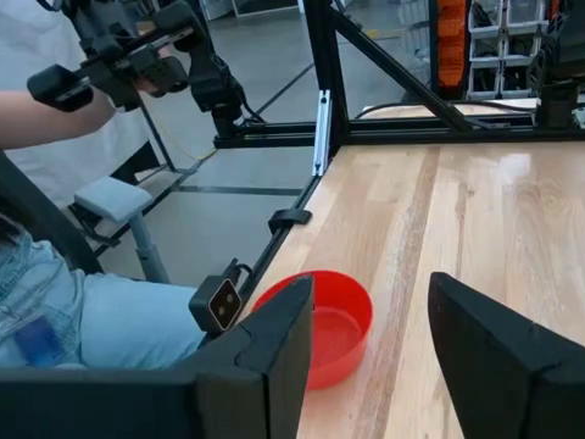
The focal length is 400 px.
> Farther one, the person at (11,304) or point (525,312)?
person at (11,304)
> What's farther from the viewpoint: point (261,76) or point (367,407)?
point (261,76)
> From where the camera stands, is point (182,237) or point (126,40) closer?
point (126,40)
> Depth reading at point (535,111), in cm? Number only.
60.0
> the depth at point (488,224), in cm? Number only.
47.2
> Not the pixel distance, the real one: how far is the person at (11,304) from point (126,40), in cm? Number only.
48.8
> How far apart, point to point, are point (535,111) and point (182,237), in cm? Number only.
177.6
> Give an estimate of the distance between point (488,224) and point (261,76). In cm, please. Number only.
361.4
